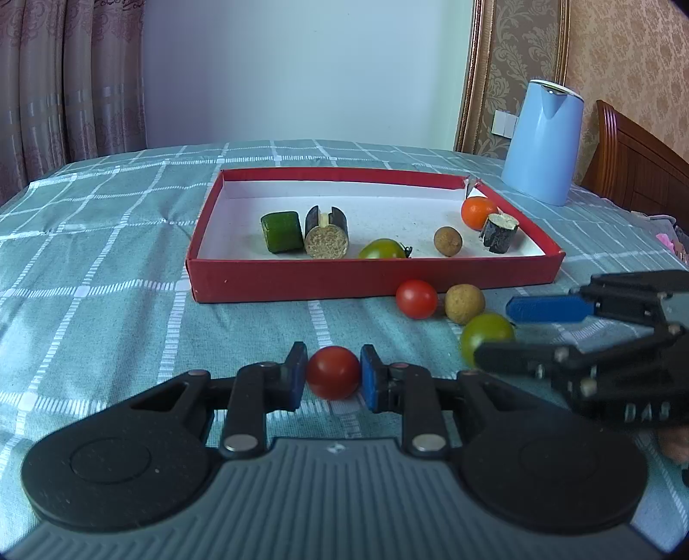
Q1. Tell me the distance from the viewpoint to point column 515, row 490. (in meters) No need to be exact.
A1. 0.04 m

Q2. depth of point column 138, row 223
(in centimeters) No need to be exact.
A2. 28 cm

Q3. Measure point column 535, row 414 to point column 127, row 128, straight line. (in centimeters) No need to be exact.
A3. 141 cm

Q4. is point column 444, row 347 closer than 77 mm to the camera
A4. No

